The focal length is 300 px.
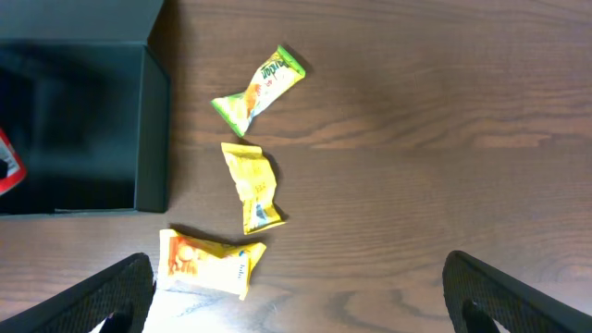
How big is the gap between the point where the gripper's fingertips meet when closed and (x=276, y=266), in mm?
287

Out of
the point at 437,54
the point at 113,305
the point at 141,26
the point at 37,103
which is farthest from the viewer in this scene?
the point at 437,54

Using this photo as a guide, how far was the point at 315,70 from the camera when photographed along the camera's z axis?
1.367 ft

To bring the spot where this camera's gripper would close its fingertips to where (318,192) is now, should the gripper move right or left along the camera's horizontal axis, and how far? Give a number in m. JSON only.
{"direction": "right", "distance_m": 0.033}

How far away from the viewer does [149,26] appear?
0.341m

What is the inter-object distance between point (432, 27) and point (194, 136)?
0.377 meters

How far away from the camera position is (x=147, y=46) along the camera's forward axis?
32.9 cm

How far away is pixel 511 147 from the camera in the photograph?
1.363ft

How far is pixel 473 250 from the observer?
1.267 ft

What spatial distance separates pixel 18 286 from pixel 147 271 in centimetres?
38.4

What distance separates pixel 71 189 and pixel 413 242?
43.1cm

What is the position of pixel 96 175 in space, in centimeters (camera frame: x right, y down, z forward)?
(-24.2, 1.3, 36.7)

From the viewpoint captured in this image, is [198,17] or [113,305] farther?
[198,17]

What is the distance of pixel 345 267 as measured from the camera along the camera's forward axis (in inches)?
14.64

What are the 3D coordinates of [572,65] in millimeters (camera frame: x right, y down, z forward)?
(417, -149, 445)

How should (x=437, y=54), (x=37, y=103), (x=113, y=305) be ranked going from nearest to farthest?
(x=113, y=305), (x=37, y=103), (x=437, y=54)

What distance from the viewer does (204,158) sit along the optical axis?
38.4 cm

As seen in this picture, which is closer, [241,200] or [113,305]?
[113,305]

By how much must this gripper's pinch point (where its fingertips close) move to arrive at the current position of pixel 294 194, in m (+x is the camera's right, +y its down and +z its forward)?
(0.002, 0.003, 0.289)

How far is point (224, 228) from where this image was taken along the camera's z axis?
14.59 inches

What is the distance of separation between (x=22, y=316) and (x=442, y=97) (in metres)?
0.466

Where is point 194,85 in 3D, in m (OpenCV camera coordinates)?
(-0.132, -0.106, 0.401)

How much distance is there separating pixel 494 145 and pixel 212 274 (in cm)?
40.6

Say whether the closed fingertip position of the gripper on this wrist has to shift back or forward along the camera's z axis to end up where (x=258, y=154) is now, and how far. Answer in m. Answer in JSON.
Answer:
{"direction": "forward", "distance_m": 0.288}

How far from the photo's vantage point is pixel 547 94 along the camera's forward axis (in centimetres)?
43.4

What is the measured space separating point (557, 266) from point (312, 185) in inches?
13.34

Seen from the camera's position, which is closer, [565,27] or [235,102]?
[235,102]
